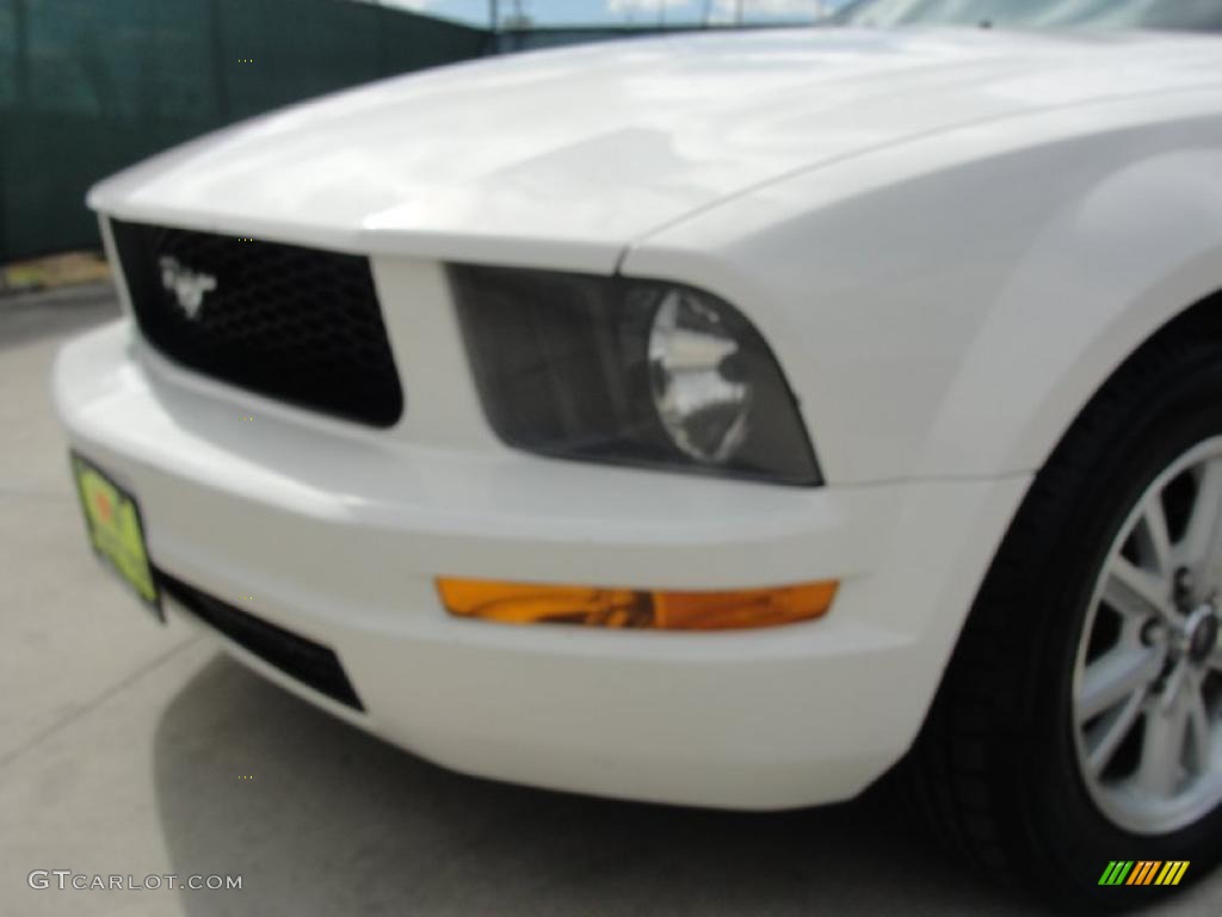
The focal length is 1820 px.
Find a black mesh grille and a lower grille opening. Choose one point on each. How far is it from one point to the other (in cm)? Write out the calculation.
Black mesh grille: at (265, 318), depth: about 227.7 cm
Lower grille opening: at (269, 641), depth: about 222.3 cm
Gap across the image: about 39.9 cm
Depth gap = 227.7 - 222.3 = 5.4 cm
Straight-line distance = sqrt(gap across the image^2 + depth gap^2) = sqrt(39.9^2 + 5.4^2) = 40.3 cm
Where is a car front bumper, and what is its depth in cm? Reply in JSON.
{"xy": [553, 525], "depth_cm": 187.8}
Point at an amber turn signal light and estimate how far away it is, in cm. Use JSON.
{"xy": [635, 605], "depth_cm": 188.5}
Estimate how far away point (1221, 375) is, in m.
2.093
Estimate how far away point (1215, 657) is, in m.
2.280
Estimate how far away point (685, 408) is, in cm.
192.2
